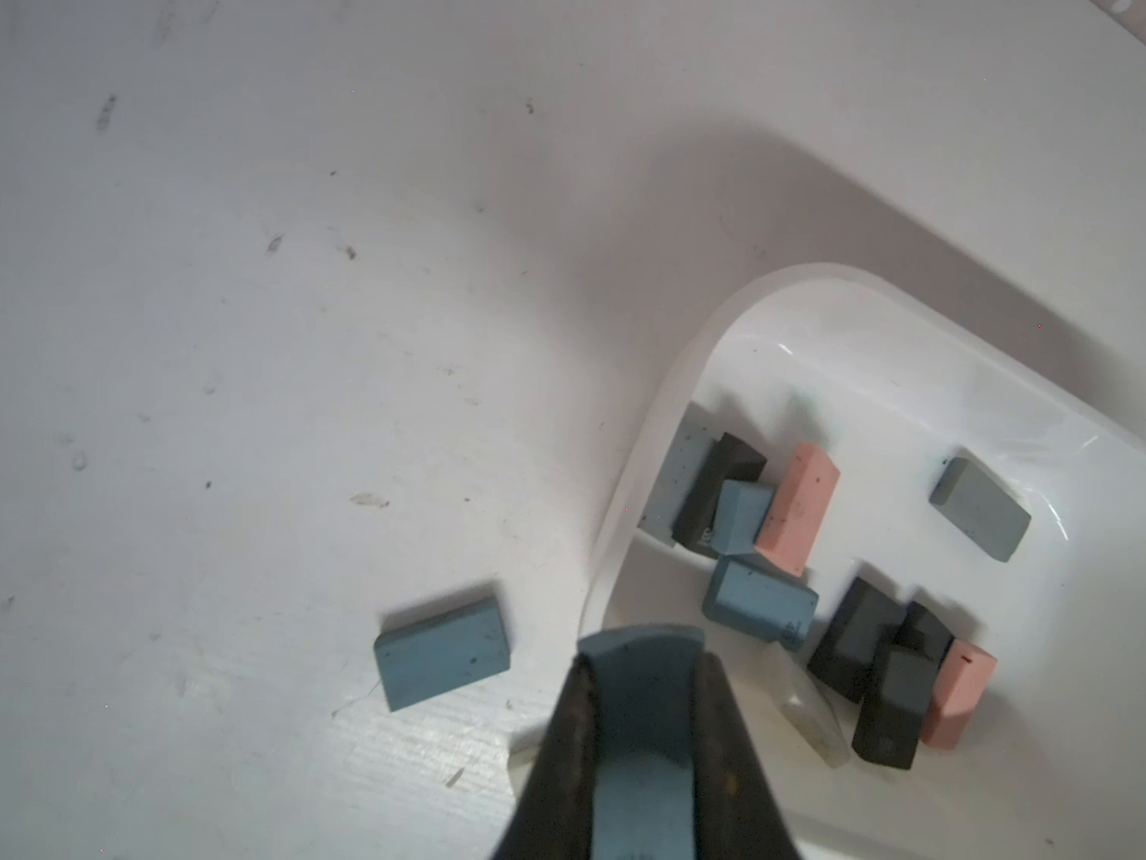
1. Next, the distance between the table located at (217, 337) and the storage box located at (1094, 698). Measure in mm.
376 mm
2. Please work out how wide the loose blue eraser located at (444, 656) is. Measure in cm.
2.7 cm
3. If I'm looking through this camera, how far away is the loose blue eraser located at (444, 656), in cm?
19.0 cm
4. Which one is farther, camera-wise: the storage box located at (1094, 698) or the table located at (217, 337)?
the storage box
